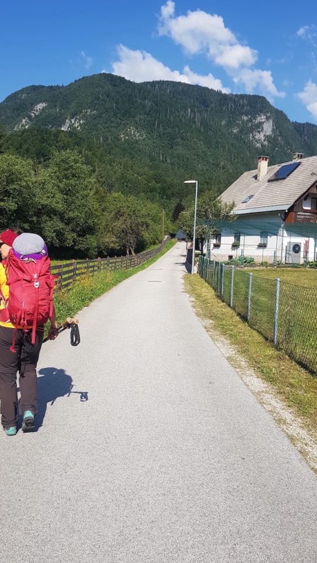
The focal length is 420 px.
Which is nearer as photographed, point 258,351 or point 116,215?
point 258,351

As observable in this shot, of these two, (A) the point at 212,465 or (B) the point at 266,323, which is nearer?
(A) the point at 212,465

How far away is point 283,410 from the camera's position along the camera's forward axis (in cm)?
508

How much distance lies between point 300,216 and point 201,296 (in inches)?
935

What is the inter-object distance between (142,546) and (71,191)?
53553 mm

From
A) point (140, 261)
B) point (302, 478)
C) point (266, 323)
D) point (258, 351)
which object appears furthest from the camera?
point (140, 261)

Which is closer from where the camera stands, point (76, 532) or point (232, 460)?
point (76, 532)

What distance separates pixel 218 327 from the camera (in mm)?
10450

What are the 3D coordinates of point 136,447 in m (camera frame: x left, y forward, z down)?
(0.21, 3.89, 1.54)

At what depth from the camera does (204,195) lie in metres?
39.7

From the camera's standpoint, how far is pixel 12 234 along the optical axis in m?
4.26

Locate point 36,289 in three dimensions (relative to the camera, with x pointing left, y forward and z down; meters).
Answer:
(1.10, 3.73, 0.07)

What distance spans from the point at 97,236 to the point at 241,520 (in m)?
55.3

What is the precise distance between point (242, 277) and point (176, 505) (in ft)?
45.5

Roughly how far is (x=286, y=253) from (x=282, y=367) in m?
30.9

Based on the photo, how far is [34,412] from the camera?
4.07 m

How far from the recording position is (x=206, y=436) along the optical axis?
4.21 meters

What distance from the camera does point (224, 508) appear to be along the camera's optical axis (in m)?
2.97

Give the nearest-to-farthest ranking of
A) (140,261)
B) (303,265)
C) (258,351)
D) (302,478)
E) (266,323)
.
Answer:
1. (302,478)
2. (258,351)
3. (266,323)
4. (303,265)
5. (140,261)

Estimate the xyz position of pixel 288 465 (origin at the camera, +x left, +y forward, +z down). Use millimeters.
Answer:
(-1126, 3678, 1592)

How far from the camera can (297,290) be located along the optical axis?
8239 mm

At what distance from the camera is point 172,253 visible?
68305 mm

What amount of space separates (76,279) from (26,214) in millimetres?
23570
